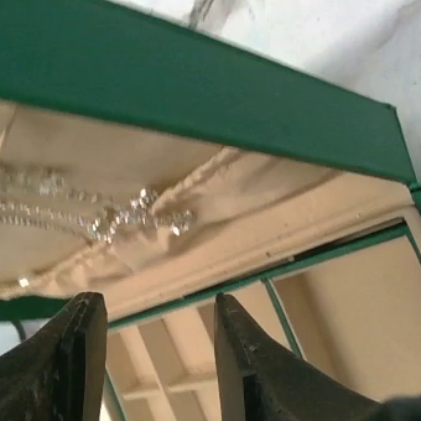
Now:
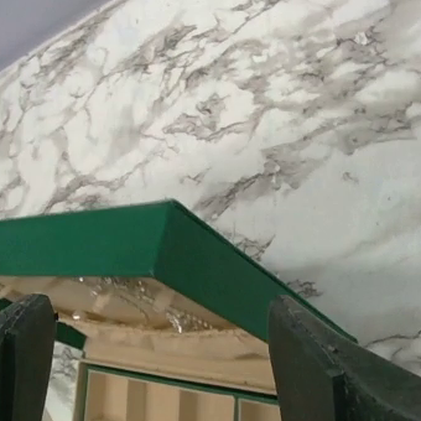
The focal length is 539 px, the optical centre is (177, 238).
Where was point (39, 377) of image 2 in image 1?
on the gripper
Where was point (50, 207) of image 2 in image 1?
hidden
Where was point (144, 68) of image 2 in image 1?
out of view
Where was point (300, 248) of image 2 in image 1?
[310, 62]
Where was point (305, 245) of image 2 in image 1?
[316, 55]
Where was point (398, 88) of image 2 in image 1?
out of view
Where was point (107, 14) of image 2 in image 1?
out of view
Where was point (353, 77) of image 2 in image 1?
out of view
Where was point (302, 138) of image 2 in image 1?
out of view
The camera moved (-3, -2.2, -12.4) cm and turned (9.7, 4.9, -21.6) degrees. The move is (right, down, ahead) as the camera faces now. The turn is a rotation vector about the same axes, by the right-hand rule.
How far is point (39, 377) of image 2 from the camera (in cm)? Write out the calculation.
Same point in image 1: it moves with the camera, so can't triangulate
Estimated depth ≈ 13.3 cm
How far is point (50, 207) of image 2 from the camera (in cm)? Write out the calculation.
Same point in image 1: hidden, so can't triangulate
Estimated depth ≈ 60.2 cm
